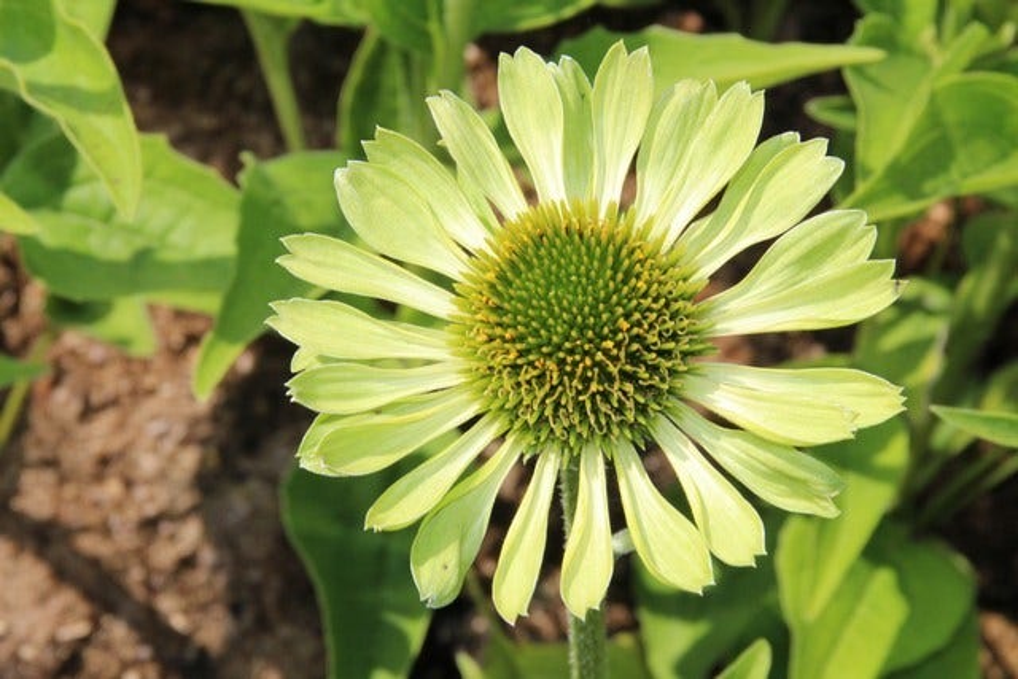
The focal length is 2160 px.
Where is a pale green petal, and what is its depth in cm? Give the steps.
Pixel: (813, 388)
Endpoints: (697, 369), (901, 401)
Span in pixels = sqrt((901 - 697)^2 + (401 - 369)^2) = 206 px
Real span: about 2.7 cm
Distance from the camera = focal length * real span / span in pixels = 2160 * 2.7 / 206 = 28.3 cm
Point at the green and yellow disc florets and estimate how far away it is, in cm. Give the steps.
Pixel: (576, 325)
Endpoints: (493, 236), (659, 411)
Span in pixels = sqrt((659 - 493)^2 + (411 - 236)^2) = 241 px
Real span: about 3.4 cm
Distance from the camera = focal length * real span / span in pixels = 2160 * 3.4 / 241 = 30.5 cm
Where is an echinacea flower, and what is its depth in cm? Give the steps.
Pixel: (586, 326)
Endpoints: (290, 384), (891, 264)
Span in pixels = sqrt((891 - 290)^2 + (384 - 264)^2) = 613 px
Real span: about 8.6 cm
Distance from the camera = focal length * real span / span in pixels = 2160 * 8.6 / 613 = 30.3 cm
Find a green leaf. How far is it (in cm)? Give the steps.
Pixel: (718, 58)
Endpoints: (559, 48), (880, 58)
Span in pixels = sqrt((880 - 559)^2 + (58 - 48)^2) = 321 px
Real span: about 5.0 cm
Distance from the camera = focal length * real span / span in pixels = 2160 * 5.0 / 321 = 33.6 cm
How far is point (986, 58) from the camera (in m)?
0.361
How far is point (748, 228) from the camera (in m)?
0.298
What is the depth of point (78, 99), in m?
0.318
